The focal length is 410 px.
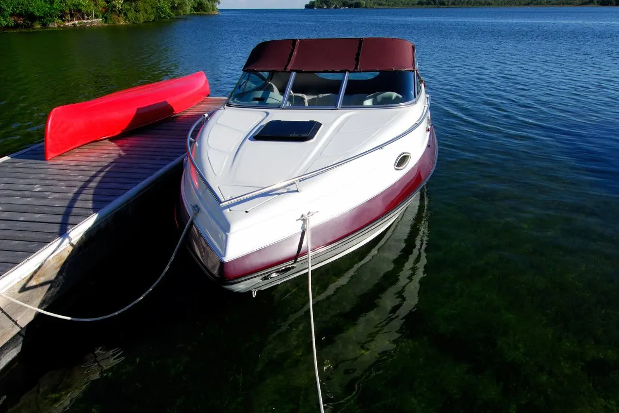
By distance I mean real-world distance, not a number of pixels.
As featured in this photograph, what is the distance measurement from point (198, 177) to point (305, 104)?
2627 millimetres

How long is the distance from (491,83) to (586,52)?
11.8m

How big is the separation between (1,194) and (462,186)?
8564 millimetres

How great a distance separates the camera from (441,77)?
61.5 feet

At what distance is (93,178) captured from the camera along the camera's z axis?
7.33 m

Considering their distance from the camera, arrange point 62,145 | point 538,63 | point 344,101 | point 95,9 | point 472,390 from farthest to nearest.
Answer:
point 95,9 > point 538,63 > point 62,145 > point 344,101 > point 472,390

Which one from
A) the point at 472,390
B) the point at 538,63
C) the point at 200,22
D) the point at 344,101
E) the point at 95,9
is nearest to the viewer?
the point at 472,390

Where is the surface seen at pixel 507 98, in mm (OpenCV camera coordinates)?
(7192, -3910, 14984)

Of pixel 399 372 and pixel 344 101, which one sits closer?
pixel 399 372

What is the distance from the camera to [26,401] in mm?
4438

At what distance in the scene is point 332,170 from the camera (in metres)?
5.05

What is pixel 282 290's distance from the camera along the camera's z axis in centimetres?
589

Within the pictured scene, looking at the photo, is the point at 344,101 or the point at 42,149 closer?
the point at 344,101

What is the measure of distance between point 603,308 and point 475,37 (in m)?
33.2

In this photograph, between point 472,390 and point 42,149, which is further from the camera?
point 42,149

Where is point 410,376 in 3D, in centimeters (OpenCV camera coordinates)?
(113, 189, 458)

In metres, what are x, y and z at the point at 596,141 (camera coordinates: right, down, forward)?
(7.63, -1.73, 10.95)

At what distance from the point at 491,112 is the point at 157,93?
410 inches

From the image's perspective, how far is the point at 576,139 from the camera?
11.1 m

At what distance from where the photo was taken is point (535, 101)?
1451 centimetres

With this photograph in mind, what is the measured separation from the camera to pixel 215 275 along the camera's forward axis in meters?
4.58

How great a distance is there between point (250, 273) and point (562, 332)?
3.89 metres

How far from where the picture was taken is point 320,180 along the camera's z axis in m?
4.92
